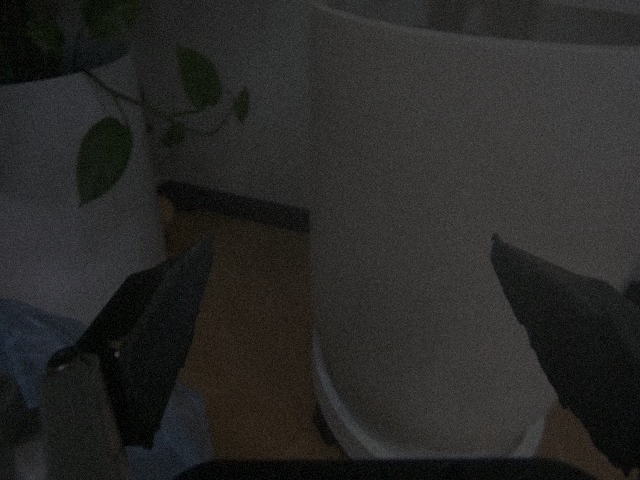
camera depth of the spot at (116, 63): 54.7 cm.
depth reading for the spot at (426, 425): 38.2 cm.
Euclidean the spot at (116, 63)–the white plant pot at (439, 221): 56.8 cm.
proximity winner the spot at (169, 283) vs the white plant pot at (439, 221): The spot at (169, 283).
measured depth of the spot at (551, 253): 25.7 cm.
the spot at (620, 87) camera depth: 20.4 cm.
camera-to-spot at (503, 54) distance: 20.9 cm.
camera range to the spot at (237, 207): 99.9 cm.
